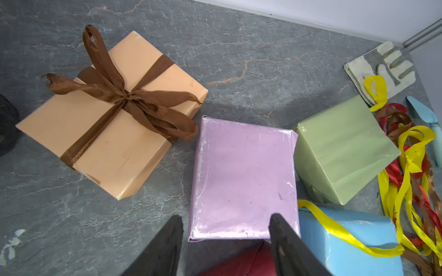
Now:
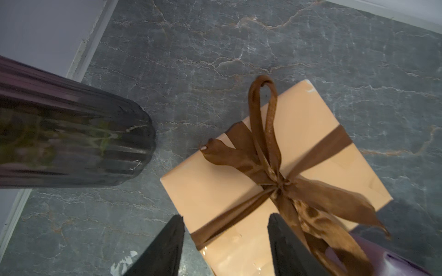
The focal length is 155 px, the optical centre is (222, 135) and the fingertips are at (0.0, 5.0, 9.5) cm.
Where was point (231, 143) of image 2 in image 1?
[82, 81]
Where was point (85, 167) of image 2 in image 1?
out of view
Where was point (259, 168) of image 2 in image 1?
[110, 93]
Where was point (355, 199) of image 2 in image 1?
[182, 93]
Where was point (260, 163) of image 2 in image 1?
[110, 89]
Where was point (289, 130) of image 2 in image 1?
[128, 64]
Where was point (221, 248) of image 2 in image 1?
[92, 157]
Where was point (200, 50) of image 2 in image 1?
[55, 35]
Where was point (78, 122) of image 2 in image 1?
out of view
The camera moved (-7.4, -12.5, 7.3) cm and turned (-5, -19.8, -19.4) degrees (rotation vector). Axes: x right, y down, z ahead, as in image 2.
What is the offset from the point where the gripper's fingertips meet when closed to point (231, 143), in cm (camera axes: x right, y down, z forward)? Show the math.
Same point in image 1: (82, 81)
Lens distortion: small
Corrected for the turn = (82, 81) rotated by (5, 19.8, 19.4) degrees = (176, 48)
Parallax in y = 48 - 143 = -95 px
Pixels from centre = 48 - 135 = -87 px
Depth = (focal length × move down - pixels from centre × move ahead) / parallax = (155 × (-12.5) - (-87) × 7.3) / (-95) = (-1937.5 - (-635.1)) / (-95) = -1302.4 / (-95) = 13.7 cm
Right of the camera = (x - centre x) × depth / focal length = (231 - 222) × 13.7 / 155 = 0.8 cm
Down from the camera = (y - centre y) × depth / focal length = (143 - 135) × 13.7 / 155 = 0.7 cm
From the fingertips = (right, down, depth) - fingertips = (0.8, 0.7, 13.7) - (0.0, 5.0, 9.5) = (0.8, -4.3, 4.2) cm
Between the fingers? no
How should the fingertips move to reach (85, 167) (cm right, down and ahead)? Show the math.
Same point in image 1: out of view, so can't triangulate
Depth by eye ≈ 13.6 cm
Right of the camera ≈ -12.1 cm
Down from the camera ≈ 2.6 cm
From the fingertips = (right, down, depth) - fingertips = (-12.1, 2.6, 13.6) - (0.0, 5.0, 9.5) = (-12.1, -2.4, 4.1) cm
Between the fingers? no
